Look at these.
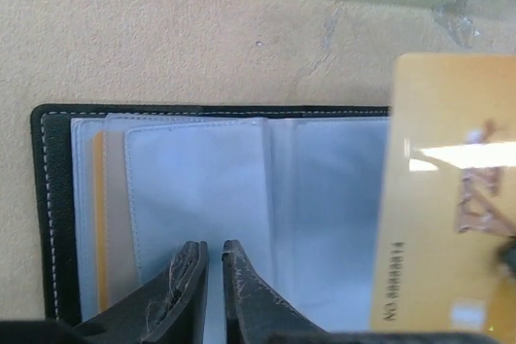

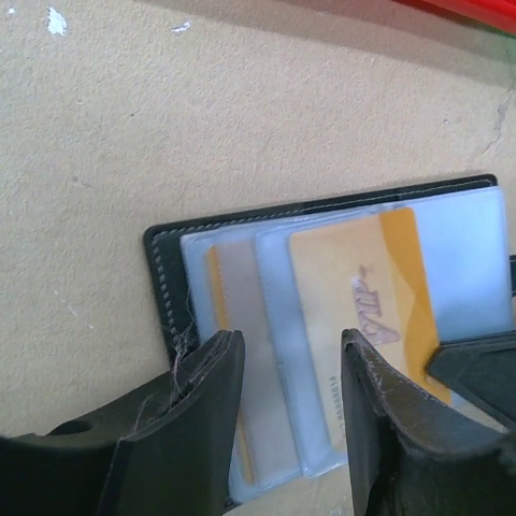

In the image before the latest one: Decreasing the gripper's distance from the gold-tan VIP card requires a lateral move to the right.
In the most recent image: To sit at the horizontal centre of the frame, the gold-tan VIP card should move left.
